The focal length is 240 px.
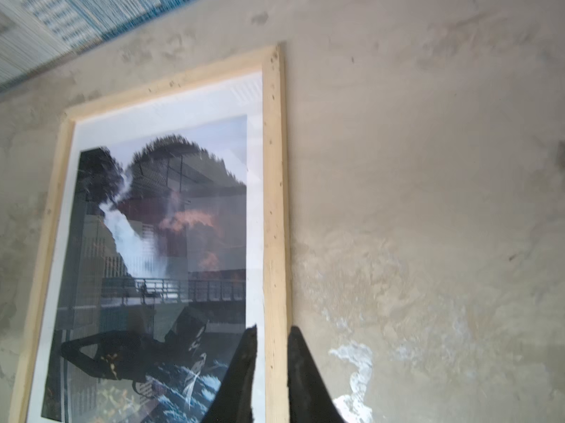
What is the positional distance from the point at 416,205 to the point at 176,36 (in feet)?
1.19

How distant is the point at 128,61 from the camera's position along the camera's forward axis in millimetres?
344

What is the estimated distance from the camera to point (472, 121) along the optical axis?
20.6 cm

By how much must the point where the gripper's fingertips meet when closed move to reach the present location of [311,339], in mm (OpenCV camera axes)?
(31, 55, 115)

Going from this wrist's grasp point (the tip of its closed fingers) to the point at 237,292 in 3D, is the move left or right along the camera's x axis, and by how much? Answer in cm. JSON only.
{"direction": "left", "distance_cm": 3.9}

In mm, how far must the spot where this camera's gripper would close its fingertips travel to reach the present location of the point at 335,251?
134

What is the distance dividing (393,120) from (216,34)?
24.6cm

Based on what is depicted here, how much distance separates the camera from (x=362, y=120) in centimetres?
23.1

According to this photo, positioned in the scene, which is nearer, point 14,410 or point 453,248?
point 453,248

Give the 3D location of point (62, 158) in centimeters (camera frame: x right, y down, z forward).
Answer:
(-33.1, -7.4, 34.1)

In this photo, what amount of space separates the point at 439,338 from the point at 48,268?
1.503ft

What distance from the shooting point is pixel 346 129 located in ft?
0.77

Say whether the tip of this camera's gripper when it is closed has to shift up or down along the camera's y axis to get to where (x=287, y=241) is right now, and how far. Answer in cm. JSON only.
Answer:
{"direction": "up", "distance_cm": 2.3}

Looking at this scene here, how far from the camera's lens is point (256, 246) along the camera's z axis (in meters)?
0.24

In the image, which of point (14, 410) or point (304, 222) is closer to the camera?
point (304, 222)

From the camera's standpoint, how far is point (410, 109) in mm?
221

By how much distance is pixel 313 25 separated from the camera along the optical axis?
0.871 feet

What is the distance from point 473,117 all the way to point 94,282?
0.43m

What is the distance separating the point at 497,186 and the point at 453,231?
0.05 meters

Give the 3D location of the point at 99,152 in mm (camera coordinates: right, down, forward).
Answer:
(-259, -78, 324)

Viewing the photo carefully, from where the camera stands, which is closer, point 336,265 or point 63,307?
point 336,265

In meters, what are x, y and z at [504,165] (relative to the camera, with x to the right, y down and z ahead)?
(0.174, -0.034, 0.195)

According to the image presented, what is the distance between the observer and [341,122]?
236 millimetres

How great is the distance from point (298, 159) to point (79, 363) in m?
0.34

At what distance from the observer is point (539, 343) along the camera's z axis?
0.563 ft
